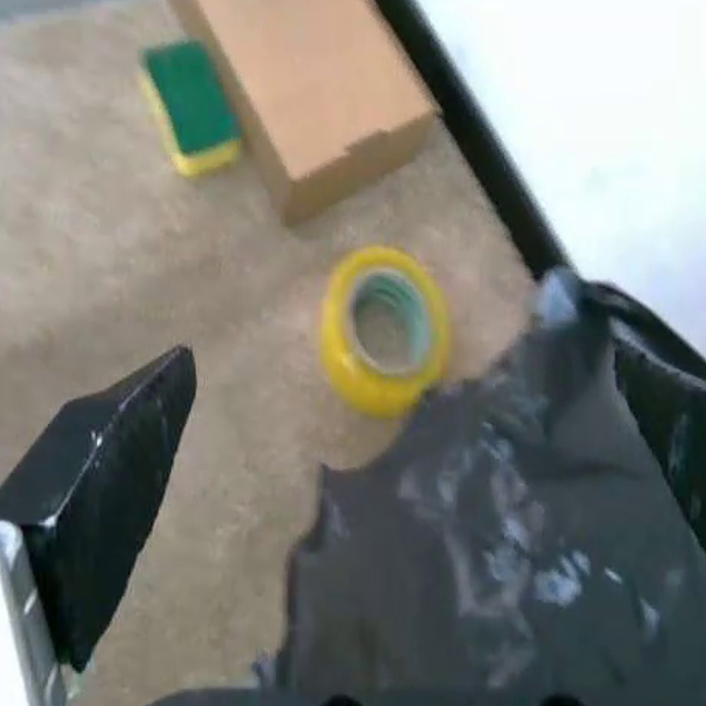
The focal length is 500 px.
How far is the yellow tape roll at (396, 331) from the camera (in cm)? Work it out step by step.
Actual size ≈ 13.1 cm
Edge pixels: (321, 331), (449, 331)
Apparent size = 449 − 321 = 128 px
Distance = focal length × actual size ÷ apparent size = 500 × 13.1 ÷ 128 = 51.2 cm
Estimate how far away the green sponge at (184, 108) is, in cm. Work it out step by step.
Actual size ≈ 6.9 cm
Edge pixels: (159, 118), (222, 94)
Apparent size = √((222 − 159)² + (118 − 94)²) = 67 px
Distance = focal length × actual size ÷ apparent size = 500 × 6.9 ÷ 67 = 51.5 cm
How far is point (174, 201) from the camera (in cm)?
50.2
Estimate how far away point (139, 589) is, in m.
0.370
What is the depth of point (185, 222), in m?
0.498
